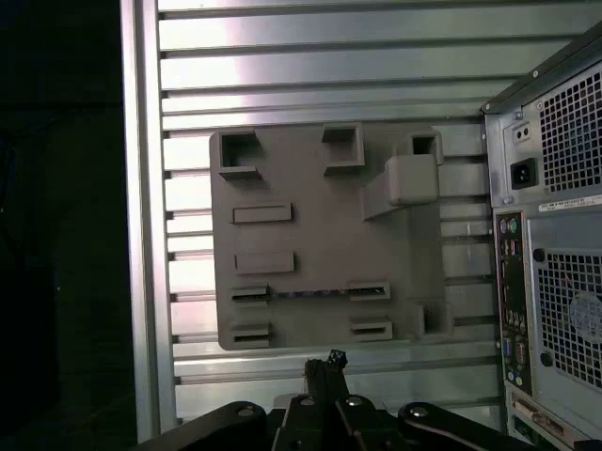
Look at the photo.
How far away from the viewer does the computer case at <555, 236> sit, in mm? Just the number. 266
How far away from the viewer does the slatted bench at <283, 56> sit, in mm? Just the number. 380
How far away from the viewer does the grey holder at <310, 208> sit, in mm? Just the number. 356
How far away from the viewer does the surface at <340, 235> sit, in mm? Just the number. 355
